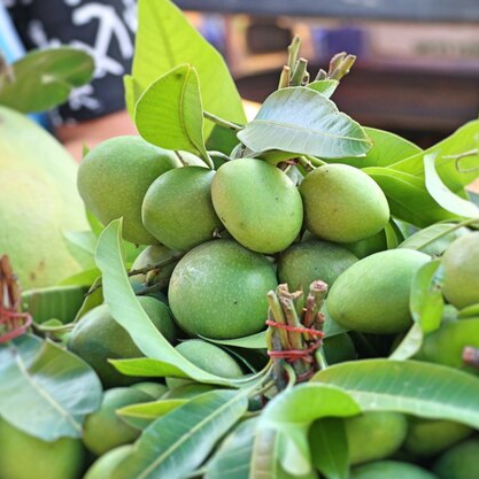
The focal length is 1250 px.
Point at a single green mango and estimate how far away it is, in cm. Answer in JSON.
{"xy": [115, 339], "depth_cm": 76.5}
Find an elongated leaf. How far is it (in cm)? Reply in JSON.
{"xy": [440, 396], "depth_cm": 62.5}
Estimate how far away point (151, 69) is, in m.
0.865
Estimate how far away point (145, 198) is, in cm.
77.2
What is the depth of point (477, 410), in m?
0.609
